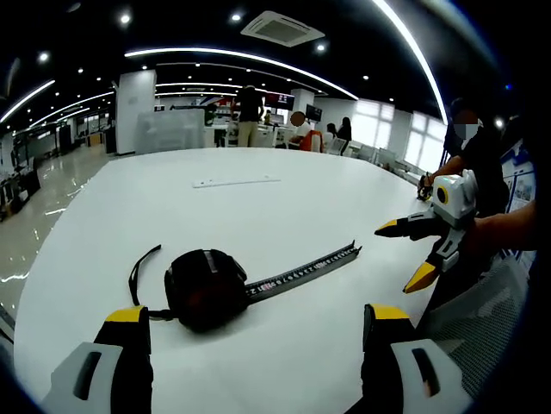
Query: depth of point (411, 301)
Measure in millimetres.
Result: Close to 212 mm.
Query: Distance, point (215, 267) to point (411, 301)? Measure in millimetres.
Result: Estimated: 310 mm.
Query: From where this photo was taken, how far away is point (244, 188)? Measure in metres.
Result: I'd estimate 0.498 m.
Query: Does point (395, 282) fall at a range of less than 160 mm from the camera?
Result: No.
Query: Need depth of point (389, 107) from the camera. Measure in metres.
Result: It's 3.863 m away.
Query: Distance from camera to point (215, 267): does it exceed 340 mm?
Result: No.
